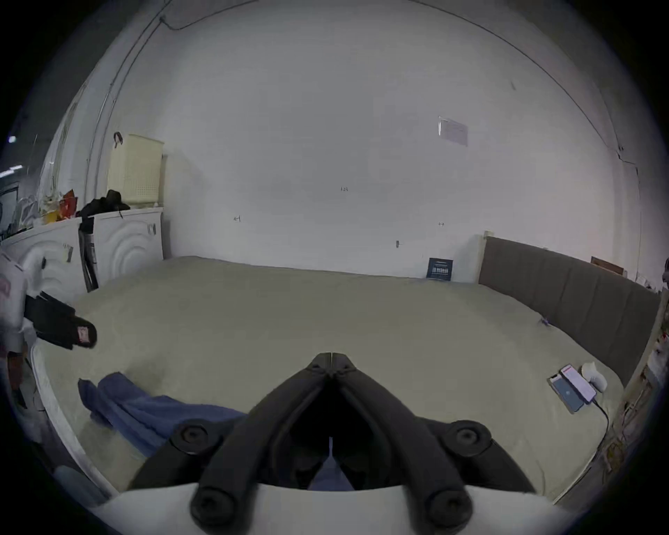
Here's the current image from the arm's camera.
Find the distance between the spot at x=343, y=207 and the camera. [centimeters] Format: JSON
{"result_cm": 108.0}

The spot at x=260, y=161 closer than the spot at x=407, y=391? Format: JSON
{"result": false}

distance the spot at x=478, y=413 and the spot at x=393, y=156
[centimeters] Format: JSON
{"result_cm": 119.0}

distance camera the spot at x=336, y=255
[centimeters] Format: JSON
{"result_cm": 114.4}

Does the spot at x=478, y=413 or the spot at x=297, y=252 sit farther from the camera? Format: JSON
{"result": "spot at x=297, y=252"}

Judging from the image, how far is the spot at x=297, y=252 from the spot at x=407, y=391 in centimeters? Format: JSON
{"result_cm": 96.4}

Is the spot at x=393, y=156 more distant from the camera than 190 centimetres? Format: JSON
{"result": false}

